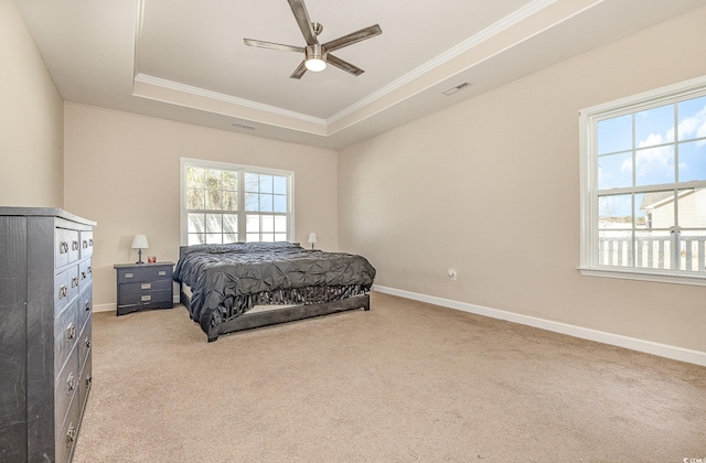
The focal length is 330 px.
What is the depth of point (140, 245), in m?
4.28
